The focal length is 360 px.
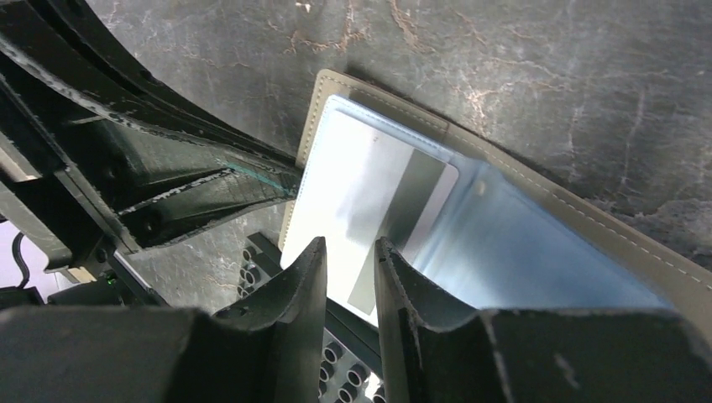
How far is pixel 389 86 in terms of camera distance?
147mm

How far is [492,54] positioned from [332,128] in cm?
6.2

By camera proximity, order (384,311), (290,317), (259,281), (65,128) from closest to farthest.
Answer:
(290,317) → (384,311) → (65,128) → (259,281)

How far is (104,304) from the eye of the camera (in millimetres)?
379

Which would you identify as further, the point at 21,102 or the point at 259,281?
the point at 259,281

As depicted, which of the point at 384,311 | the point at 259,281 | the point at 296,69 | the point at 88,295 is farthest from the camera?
the point at 88,295

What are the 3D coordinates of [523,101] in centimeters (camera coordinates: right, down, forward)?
(5.6, -3.3, 11.9)

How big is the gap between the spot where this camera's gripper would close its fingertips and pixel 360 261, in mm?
13

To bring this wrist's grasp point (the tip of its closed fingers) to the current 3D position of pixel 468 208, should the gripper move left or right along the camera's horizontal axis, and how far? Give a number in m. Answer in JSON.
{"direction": "right", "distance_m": 0.043}

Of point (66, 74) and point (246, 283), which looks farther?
point (246, 283)

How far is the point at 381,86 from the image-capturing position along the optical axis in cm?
14.9

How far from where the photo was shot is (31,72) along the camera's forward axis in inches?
4.36

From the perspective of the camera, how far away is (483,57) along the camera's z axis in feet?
0.403

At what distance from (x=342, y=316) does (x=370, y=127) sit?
4.08 inches

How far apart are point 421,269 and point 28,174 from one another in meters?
0.145

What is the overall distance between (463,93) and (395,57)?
31 mm

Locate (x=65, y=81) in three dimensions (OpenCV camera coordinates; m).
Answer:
(-0.093, -0.039, 0.116)

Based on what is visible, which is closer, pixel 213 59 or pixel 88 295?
pixel 213 59

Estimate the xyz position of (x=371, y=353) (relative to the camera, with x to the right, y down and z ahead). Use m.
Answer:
(0.008, 0.074, 0.177)

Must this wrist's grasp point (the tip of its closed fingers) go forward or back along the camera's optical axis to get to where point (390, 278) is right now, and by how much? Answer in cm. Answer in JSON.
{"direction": "back", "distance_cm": 5.0}

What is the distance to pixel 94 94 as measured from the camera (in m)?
0.123

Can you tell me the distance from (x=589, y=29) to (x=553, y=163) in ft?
0.131

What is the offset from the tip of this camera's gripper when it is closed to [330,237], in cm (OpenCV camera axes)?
(-0.9, -0.1, 1.3)

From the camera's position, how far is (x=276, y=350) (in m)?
0.053

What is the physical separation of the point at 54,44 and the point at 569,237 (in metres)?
0.181

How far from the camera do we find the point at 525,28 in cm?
11.3

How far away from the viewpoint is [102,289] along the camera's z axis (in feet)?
1.273
